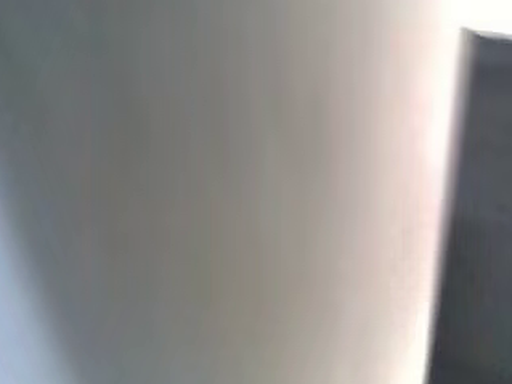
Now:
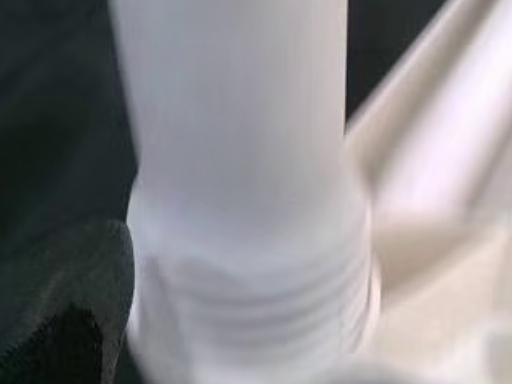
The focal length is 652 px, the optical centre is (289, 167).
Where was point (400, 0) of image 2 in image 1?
[508, 298]
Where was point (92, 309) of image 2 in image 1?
on the gripper
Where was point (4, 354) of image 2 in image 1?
on the gripper
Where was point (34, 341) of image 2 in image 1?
on the gripper
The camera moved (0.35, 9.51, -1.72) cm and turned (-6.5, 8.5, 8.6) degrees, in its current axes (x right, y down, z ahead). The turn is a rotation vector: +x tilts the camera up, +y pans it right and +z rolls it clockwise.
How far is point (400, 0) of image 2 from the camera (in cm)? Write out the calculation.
Match in image 1: (508, 298)
Lens distortion: small
Corrected for the turn = (508, 298) rotated by (6.5, -8.5, -8.6) degrees = (413, 194)
Disparity in y = 194 - 0 = 194 px
Pixels from centre = 194 - 167 = 27 px
Depth = (focal length · move down - pixels from centre · move ahead) / disparity = (652 · 9.51 - 27 · (-1.72)) / 194 = (6200.52 - (-46.44)) / 194 = 6246.96 / 194 = 32.2 cm
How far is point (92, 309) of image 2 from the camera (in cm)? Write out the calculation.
Match in image 1: it moves with the camera, so can't triangulate
Depth ≈ 8.1 cm
